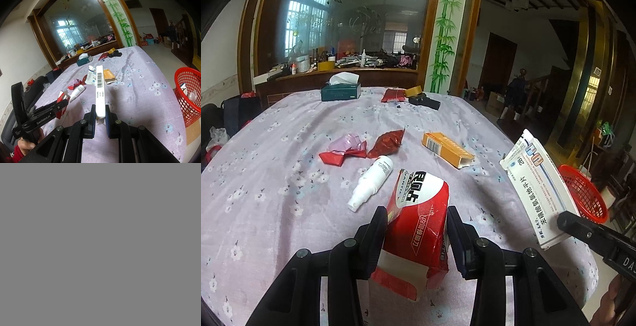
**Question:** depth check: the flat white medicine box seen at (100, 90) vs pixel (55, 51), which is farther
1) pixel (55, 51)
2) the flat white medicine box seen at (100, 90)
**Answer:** 1

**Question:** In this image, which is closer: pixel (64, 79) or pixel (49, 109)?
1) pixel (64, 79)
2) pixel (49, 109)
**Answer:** 2

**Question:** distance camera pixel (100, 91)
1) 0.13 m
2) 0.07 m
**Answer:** 1

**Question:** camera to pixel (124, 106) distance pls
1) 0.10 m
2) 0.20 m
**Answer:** 2

